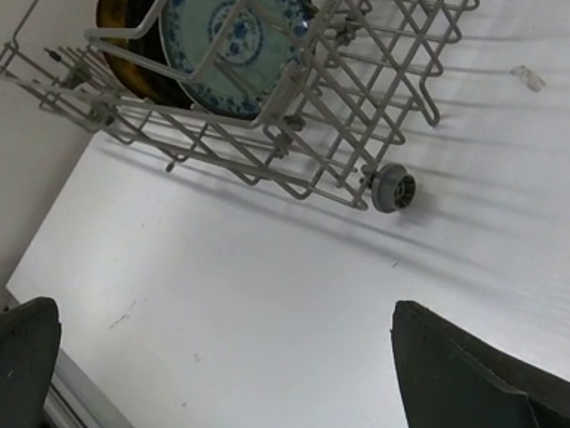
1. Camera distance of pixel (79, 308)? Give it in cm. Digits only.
62.8
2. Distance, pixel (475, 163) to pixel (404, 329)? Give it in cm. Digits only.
30.4
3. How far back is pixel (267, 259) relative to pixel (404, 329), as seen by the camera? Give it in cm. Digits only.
35.5
